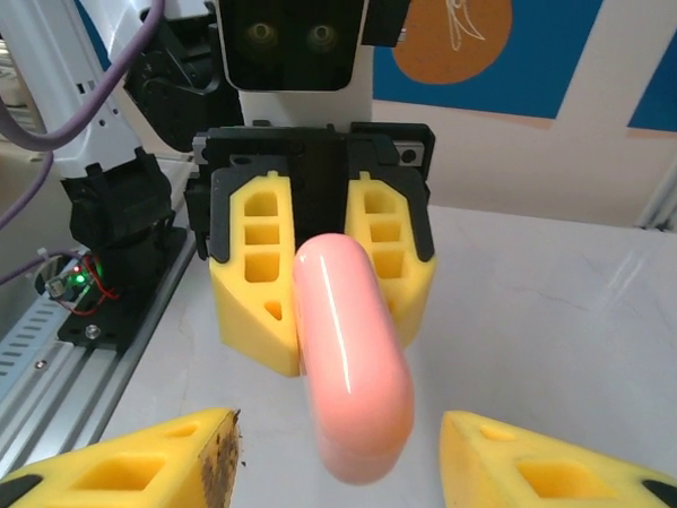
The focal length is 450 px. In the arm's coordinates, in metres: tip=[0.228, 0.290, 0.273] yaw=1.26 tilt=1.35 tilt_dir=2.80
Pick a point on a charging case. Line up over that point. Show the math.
Charging case: at (352, 362)
Spot straight below the gripper: (338, 430)
Error right in the picture: about 0.001 m
Error up in the picture: about 0.009 m
Picture right, in the arm's axes = (cos(yaw), sin(yaw)) = (cos(1.26), sin(1.26)) = (0.306, 0.952)
Picture up, in the arm's axes = (-sin(yaw), cos(yaw)) = (-0.952, 0.306)
Move = error right * picture right + error up * picture up = 0.001 * (0.306, 0.952) + 0.009 * (-0.952, 0.306) = (-0.008, 0.004) m
New position = tip + move = (0.228, 0.290) + (-0.008, 0.004) = (0.220, 0.294) m
Distance to move = sqrt((-0.008)^2 + 0.004^2) = 0.009 m
Lined up before the move (within 0.02 m)? 0.009 < 0.02, so yes
